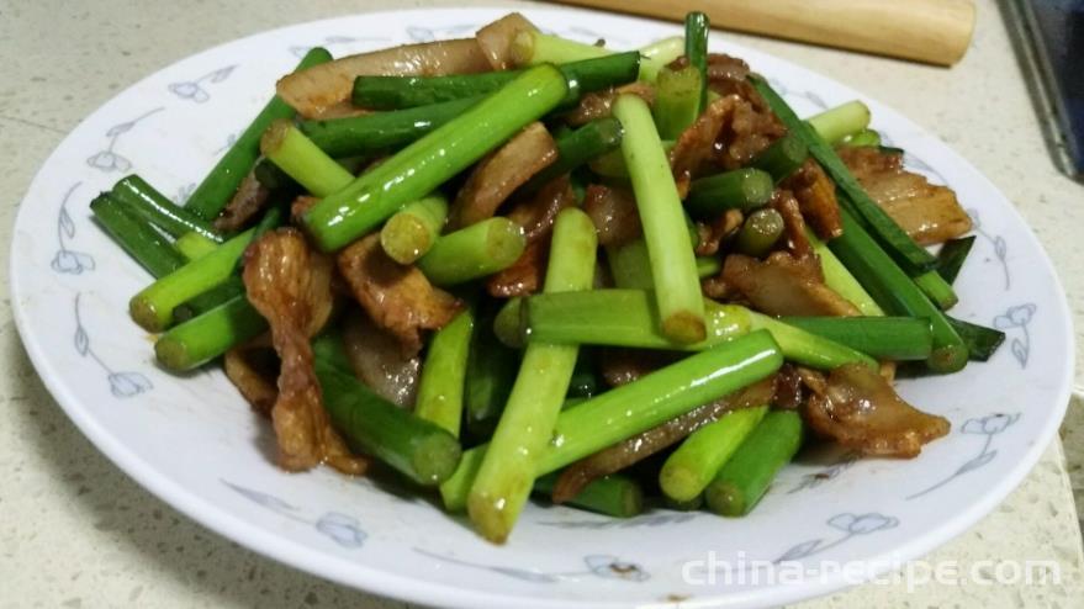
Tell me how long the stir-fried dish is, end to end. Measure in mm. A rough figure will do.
194 millimeters
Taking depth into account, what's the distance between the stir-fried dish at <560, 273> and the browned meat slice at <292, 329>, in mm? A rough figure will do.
57 millimeters
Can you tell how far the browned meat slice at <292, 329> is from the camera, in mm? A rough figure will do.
293 millimeters
